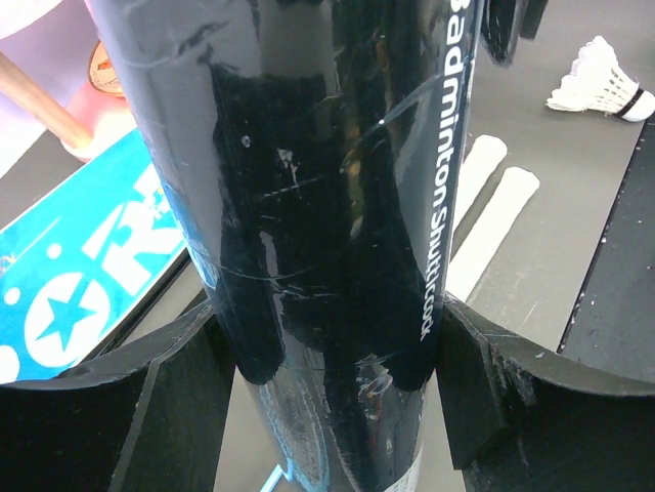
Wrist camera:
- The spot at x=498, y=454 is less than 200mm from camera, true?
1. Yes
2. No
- 1.
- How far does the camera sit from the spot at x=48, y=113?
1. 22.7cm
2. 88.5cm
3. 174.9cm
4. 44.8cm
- 4.
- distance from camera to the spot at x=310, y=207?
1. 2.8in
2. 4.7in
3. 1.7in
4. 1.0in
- 1.
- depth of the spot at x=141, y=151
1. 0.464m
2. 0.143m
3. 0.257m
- 1.
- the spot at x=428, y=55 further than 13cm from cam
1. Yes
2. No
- 2.
